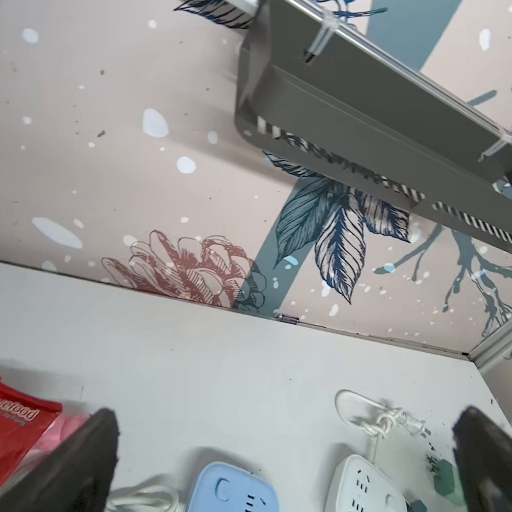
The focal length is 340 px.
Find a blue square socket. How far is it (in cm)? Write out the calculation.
Position in the image: (234, 506)
Opposite edges: (189, 501), (277, 501)
Span in the image = 277 - 189 = 88 px
Real span: about 9.6 cm
Distance from the camera = focal length * real span / span in the image = 340 * 9.6 / 88 = 37.1 cm
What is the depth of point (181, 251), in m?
0.53
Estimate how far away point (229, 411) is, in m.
0.46
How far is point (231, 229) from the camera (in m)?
0.53
